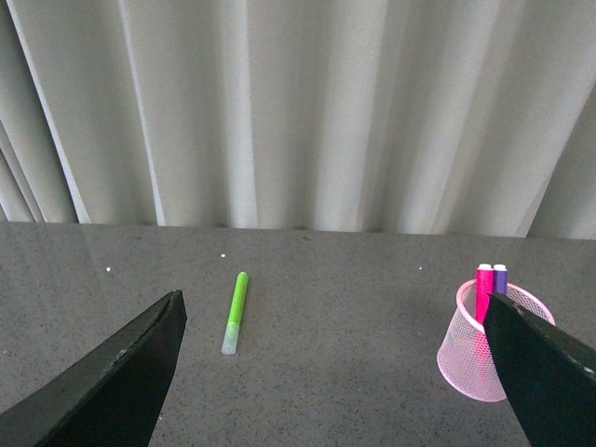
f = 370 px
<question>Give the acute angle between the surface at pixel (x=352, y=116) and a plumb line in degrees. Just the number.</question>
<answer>2</answer>
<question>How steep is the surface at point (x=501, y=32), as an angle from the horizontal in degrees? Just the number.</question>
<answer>87</answer>
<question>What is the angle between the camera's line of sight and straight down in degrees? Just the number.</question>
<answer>59</answer>
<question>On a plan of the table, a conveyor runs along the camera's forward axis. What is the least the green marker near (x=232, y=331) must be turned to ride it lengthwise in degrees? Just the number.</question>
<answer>1</answer>
